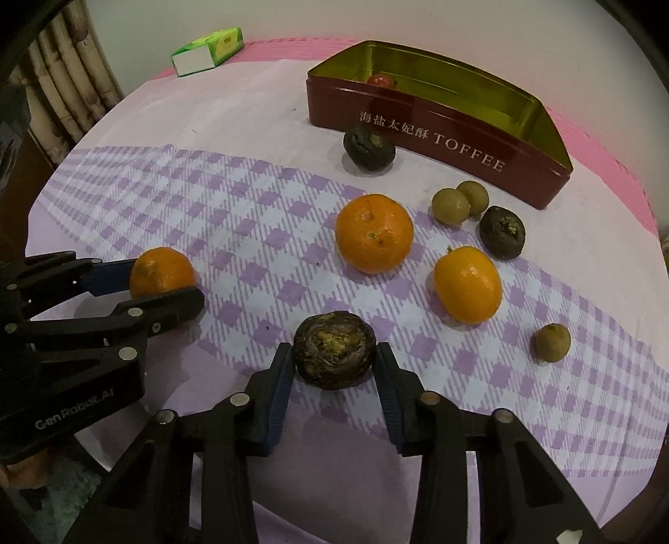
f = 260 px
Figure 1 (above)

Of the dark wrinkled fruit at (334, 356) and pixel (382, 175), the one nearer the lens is the dark wrinkled fruit at (334, 356).
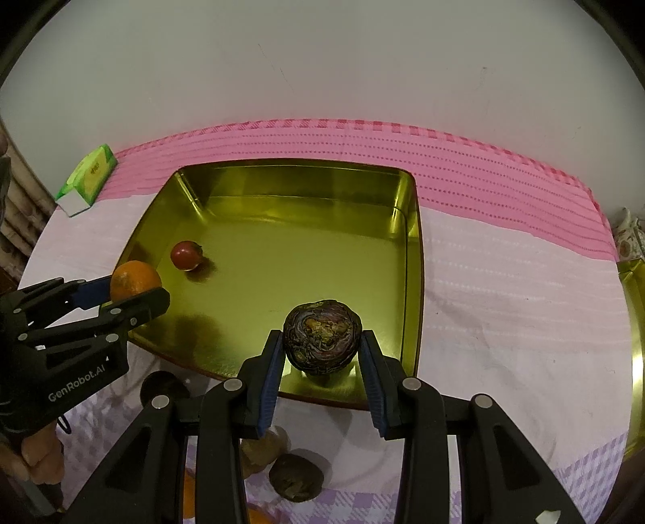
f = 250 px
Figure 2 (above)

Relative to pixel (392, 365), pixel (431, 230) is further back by 12 cm.
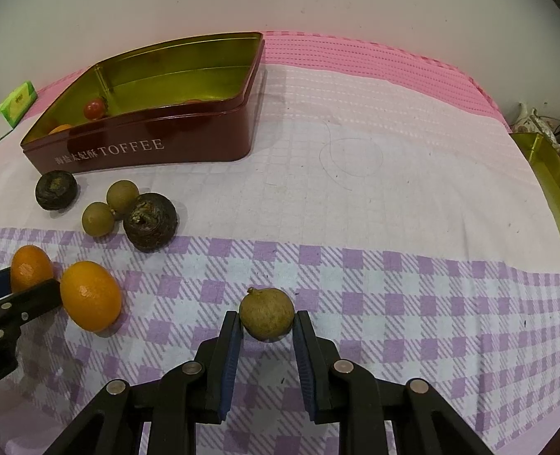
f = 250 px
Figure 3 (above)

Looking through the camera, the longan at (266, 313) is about 11 cm away.
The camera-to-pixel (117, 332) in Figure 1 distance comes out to 7 cm.
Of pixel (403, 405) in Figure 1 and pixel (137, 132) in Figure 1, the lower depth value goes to pixel (403, 405) in Figure 1.
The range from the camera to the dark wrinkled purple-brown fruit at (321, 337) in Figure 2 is 11 cm.
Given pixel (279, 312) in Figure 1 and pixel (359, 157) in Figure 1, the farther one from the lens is pixel (359, 157) in Figure 1.
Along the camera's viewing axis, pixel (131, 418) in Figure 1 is 11 cm out.
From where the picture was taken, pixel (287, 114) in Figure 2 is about 31 cm away.
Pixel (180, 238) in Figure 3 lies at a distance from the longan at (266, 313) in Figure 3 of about 7 cm.
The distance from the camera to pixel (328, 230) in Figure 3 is 15 cm.
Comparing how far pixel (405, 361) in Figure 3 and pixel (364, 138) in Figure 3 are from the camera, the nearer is pixel (405, 361) in Figure 3.
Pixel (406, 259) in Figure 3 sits 14 cm from the camera.
